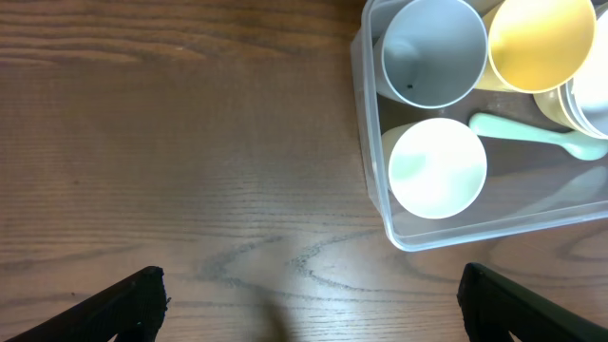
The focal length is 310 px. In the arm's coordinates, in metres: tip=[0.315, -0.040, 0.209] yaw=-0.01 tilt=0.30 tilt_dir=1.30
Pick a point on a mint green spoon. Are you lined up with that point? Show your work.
Mint green spoon: at (587, 147)
Where the gripper would land: (288, 168)
Error right in the picture ≈ 0.306 m
Error up in the picture ≈ 0.025 m
Picture right, in the arm's axes = (cos(yaw), sin(yaw)) = (cos(-0.01), sin(-0.01)) = (1.000, -0.010)
Picture up, in the arm's axes = (-sin(yaw), cos(yaw)) = (0.010, 1.000)
Move = error right * picture right + error up * picture up = 0.306 * (1.000, -0.010) + 0.025 * (0.010, 1.000) = (0.306, 0.022) m
Target = tip + move = (0.315, -0.040) + (0.306, 0.022) = (0.621, -0.018) m
Length of the move = sqrt(0.306^2 + 0.022^2) = 0.307 m
Lined up (within 0.02 m)? 0.307 >= 0.02, so no
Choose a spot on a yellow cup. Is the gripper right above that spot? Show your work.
Yellow cup: at (541, 29)
Where the gripper would land: (288, 168)
Error right in the picture ≈ 0.193 m
Error up in the picture ≈ 0.120 m
Picture right, in the arm's axes = (cos(yaw), sin(yaw)) = (cos(-0.01), sin(-0.01)) = (1.000, -0.010)
Picture up, in the arm's axes = (-sin(yaw), cos(yaw)) = (0.010, 1.000)
Move = error right * picture right + error up * picture up = 0.193 * (1.000, -0.010) + 0.120 * (0.010, 1.000) = (0.194, 0.118) m
Target = tip + move = (0.315, -0.040) + (0.194, 0.118) = (0.509, 0.078) m
Length of the move = sqrt(0.194^2 + 0.118^2) = 0.227 m
Lined up (within 0.02 m)? 0.227 >= 0.02, so no
